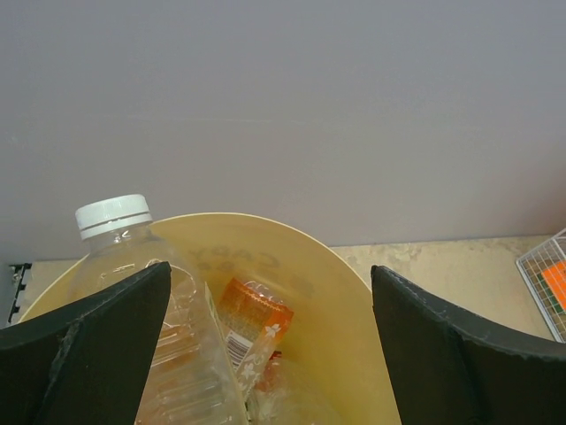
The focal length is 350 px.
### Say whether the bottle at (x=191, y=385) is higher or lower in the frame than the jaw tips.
The bottle at (x=191, y=385) is lower in the frame.

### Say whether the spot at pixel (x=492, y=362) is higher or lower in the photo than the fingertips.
In the photo, the spot at pixel (x=492, y=362) appears lower than the fingertips.

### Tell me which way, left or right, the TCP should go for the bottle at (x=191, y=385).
Left, as far as I can tell.

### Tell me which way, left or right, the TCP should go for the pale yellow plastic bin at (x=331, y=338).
Right, as far as I can tell.

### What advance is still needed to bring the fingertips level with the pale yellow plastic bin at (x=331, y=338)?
The pale yellow plastic bin at (x=331, y=338) is 3.5 centimetres ahead.

